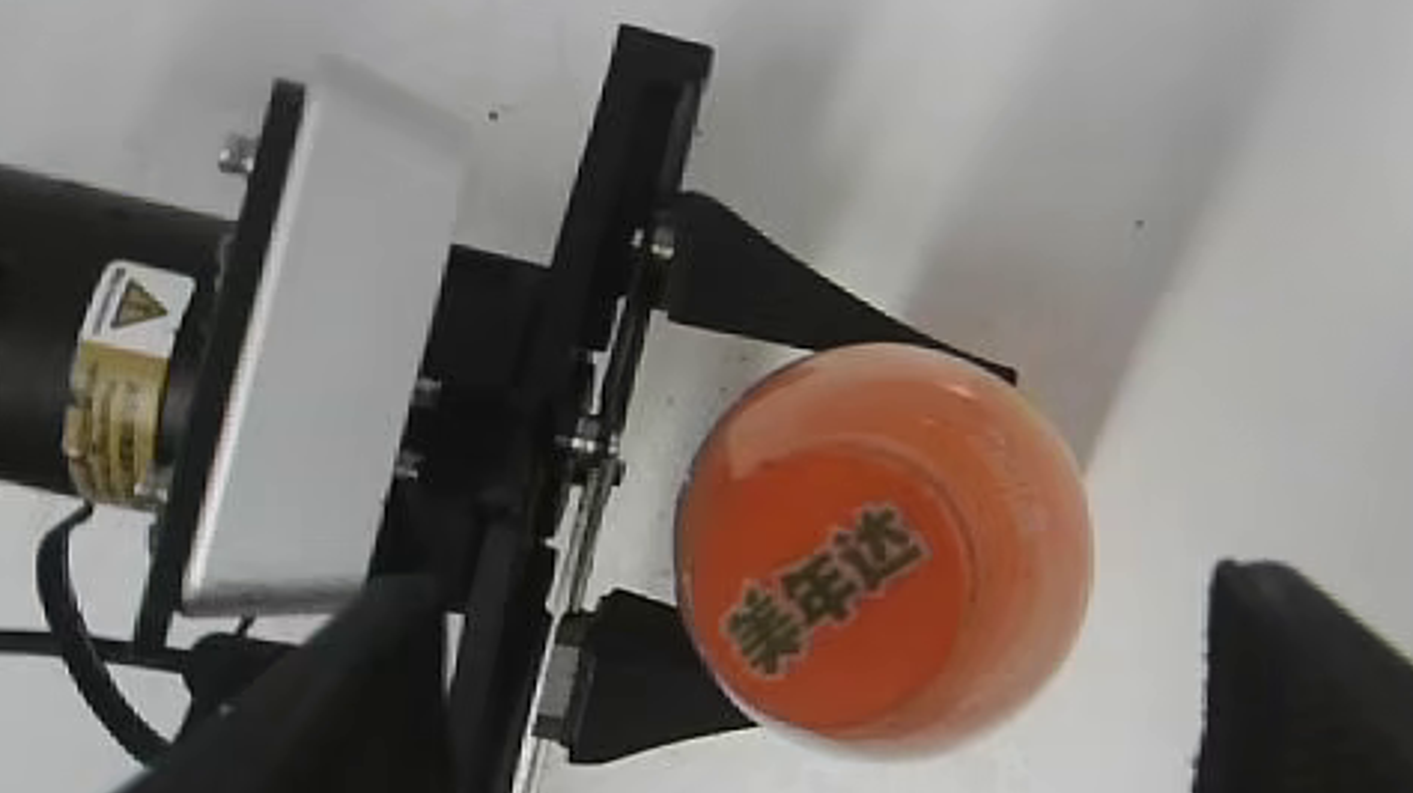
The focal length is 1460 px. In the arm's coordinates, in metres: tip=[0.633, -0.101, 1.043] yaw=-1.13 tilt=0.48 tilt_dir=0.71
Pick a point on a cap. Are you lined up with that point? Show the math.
Cap: pixel (880, 550)
Going straight down, the gripper lands at: (866, 632)
Gap right in the picture ≈ 0.002 m
Gap up in the picture ≈ 0.009 m
Picture right, in the arm's axes = (cos(yaw), sin(yaw)) = (cos(-1.13), sin(-1.13)) = (0.427, -0.904)
Picture up, in the arm's axes = (-sin(yaw), cos(yaw)) = (0.904, 0.427)
Move = gap right · picture right + gap up · picture up = 0.002 · (0.427, -0.904) + 0.009 · (0.904, 0.427) = (0.009, 0.002) m
New position = tip + move = (0.633, -0.101) + (0.009, 0.002) = (0.642, -0.099) m
Distance to move = √(0.009² + 0.002²) = 0.009 m
Lined up (within 0.02 m)? 0.009 < 0.02, so yes
